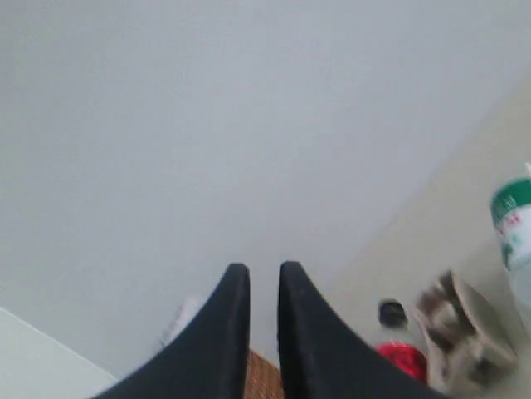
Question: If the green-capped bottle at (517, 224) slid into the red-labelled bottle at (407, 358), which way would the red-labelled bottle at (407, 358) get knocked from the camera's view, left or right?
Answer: left

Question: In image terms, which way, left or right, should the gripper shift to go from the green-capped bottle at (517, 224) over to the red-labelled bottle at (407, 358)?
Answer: left

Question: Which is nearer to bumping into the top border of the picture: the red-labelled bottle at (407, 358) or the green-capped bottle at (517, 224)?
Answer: the green-capped bottle

